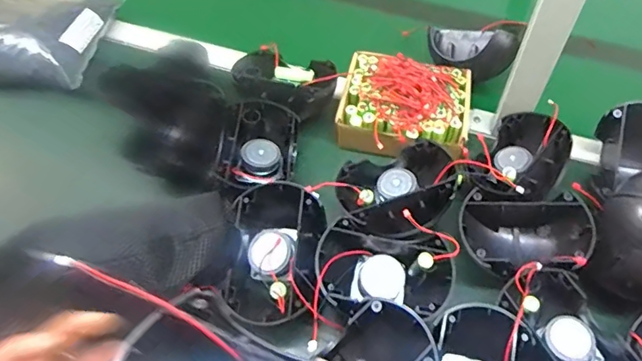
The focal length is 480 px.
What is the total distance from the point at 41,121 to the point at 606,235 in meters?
0.734

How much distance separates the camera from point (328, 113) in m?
0.625

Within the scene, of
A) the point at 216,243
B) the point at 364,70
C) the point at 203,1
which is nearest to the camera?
the point at 216,243

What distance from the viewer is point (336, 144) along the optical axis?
24.85 inches

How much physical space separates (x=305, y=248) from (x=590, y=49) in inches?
21.93

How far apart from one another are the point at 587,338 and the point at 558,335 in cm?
2.6

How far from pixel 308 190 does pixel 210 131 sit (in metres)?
0.168

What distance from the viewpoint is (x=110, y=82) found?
700 millimetres

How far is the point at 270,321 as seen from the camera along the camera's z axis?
1.532ft

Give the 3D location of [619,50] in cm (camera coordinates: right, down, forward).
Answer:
(48.4, -20.9, 70.2)

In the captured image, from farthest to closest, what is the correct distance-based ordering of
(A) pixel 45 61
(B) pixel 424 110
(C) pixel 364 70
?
1. (A) pixel 45 61
2. (C) pixel 364 70
3. (B) pixel 424 110

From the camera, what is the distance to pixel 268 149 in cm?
57.7

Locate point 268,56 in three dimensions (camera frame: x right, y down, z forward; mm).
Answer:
(-68, -169, 652)

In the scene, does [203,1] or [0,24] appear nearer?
[0,24]

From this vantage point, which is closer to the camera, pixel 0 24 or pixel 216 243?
pixel 216 243

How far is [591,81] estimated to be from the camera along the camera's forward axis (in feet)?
2.233

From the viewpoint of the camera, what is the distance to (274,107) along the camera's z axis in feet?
1.992

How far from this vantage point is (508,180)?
0.506m

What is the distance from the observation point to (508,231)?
54.3 centimetres

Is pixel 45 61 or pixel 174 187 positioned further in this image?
pixel 45 61

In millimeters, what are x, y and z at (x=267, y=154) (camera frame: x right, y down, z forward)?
(-59, -32, 574)

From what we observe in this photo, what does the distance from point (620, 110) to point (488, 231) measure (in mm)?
218

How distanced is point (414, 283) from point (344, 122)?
0.698 ft
